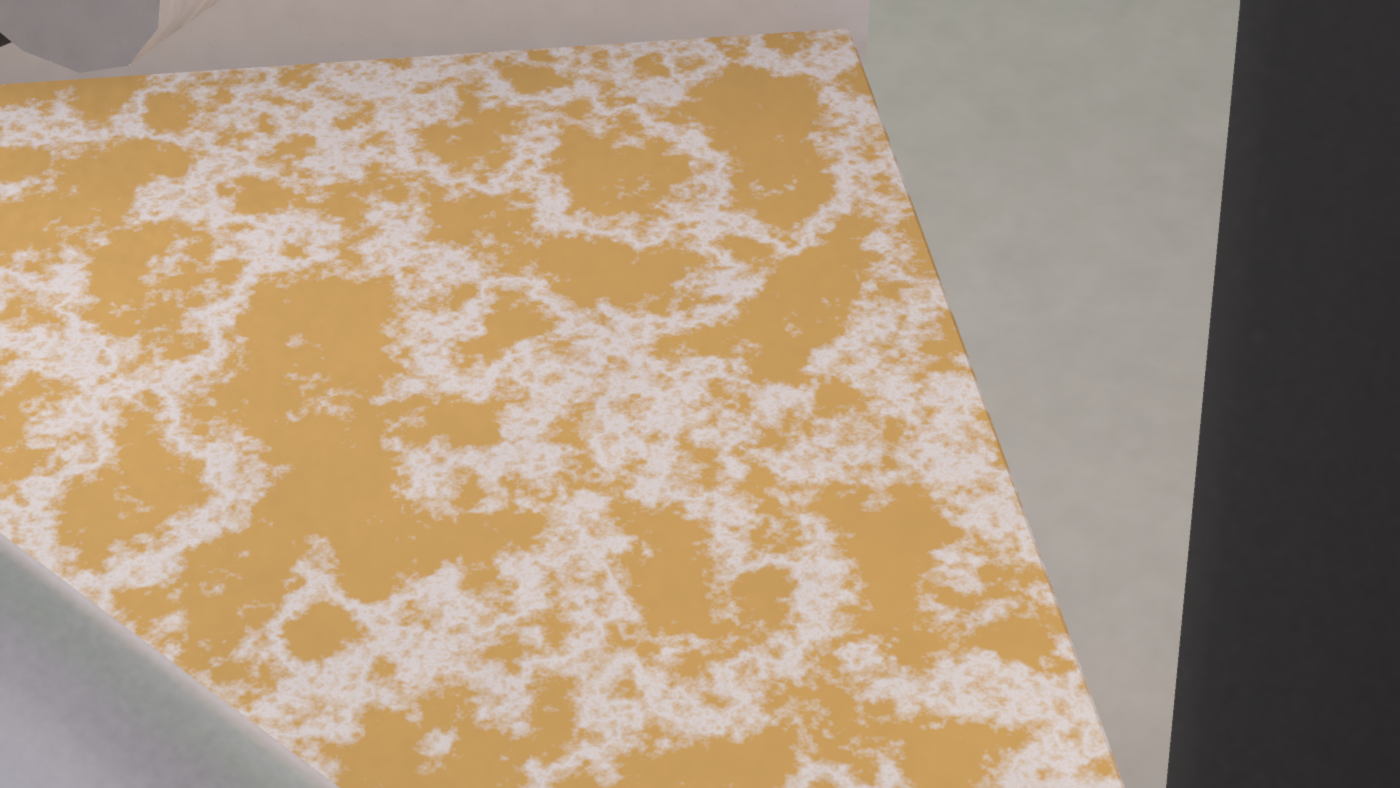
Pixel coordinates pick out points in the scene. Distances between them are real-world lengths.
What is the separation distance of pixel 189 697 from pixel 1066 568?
1.664 m

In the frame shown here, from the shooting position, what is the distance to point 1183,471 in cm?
197.1

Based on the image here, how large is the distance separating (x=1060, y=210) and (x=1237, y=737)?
6.197 feet

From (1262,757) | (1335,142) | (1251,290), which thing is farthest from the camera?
(1262,757)

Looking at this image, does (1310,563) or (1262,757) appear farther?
(1262,757)

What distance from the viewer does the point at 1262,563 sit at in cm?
36.4

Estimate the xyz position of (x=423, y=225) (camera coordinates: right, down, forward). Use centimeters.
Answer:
(-13.7, -8.3, 115.7)

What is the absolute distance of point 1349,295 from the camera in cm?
32.6

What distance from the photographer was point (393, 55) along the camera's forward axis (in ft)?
4.160

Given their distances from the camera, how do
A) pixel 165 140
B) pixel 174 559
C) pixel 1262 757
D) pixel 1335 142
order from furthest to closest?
pixel 165 140, pixel 174 559, pixel 1262 757, pixel 1335 142

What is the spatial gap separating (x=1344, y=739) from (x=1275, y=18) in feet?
0.420

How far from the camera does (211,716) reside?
0.258 meters

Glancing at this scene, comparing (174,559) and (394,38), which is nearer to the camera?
(174,559)

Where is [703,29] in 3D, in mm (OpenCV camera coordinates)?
(2, -200, 1286)

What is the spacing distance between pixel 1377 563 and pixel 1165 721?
4.747ft

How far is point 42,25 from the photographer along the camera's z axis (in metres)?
0.452

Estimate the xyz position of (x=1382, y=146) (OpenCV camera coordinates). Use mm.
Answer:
(90, -33, 310)

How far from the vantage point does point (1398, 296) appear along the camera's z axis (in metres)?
0.323

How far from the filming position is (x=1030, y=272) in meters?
2.172

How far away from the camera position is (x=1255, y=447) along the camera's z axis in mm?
353

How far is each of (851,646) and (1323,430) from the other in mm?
616

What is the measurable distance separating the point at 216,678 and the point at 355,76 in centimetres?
43.1
